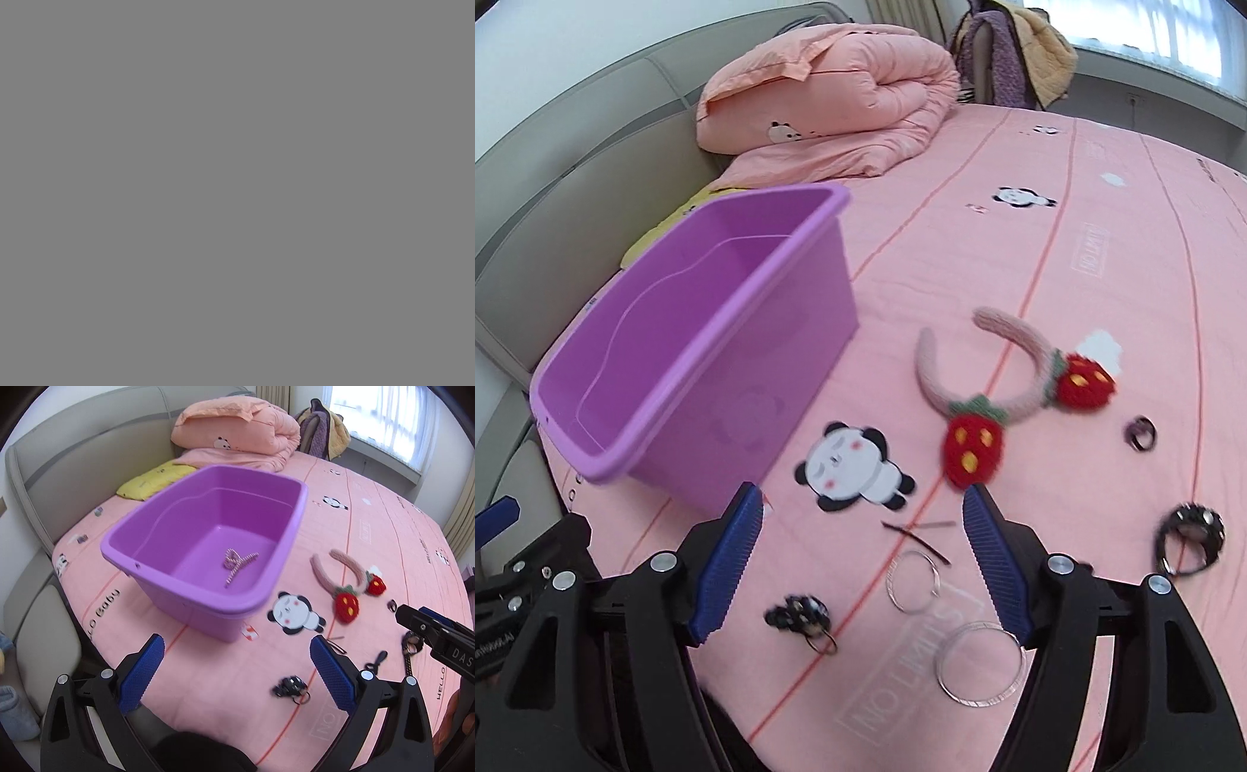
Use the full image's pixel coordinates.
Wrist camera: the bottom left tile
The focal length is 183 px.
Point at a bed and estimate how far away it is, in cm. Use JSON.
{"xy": [208, 683], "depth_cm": 27.3}
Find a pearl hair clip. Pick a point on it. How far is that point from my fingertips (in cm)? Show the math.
Where the fingertips would meet: at (237, 632), depth ≈ 13.1 cm
Pearl hair clip: at (237, 564), depth ≈ 41.1 cm
Forward = object depth − fingertip depth = 41.1 − 13.1 = 28.0 cm
Right of the fingertips ≈ 0.0 cm
Down from the fingertips ≈ -8.1 cm
Total distance = √(forward² + right² + down²) = √(28.0² + 0.0² + (-8.1)²) = 29.1 cm
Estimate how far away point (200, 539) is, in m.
0.471
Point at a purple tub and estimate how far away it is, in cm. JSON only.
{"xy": [285, 552], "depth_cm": 20.1}
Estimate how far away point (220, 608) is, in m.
0.156
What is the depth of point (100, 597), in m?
0.363
